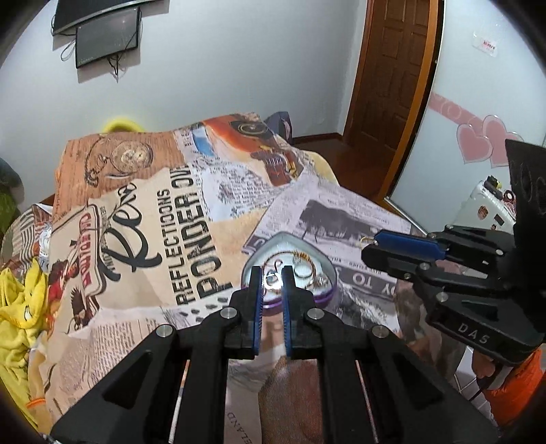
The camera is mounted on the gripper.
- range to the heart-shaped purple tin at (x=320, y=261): 230 mm
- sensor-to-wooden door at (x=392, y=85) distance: 1338 mm
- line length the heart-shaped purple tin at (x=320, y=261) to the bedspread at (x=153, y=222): 249 mm
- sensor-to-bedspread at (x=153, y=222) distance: 287 mm
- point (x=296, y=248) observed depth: 247 mm
